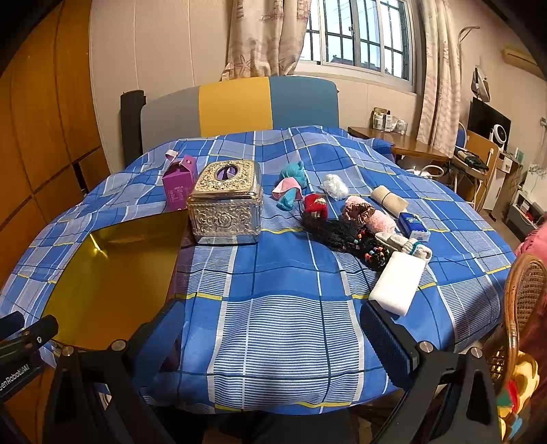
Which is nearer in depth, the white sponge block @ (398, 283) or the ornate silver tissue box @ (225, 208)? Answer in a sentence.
It's the white sponge block.
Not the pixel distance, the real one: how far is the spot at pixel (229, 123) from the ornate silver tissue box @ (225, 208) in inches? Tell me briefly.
Approximately 33.4 inches.
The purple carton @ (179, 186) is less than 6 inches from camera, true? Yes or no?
No
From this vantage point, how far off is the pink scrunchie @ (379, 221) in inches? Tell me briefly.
Somewhere near 14.4 inches.
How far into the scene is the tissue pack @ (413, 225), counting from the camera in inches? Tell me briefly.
Maybe 14.3 inches.
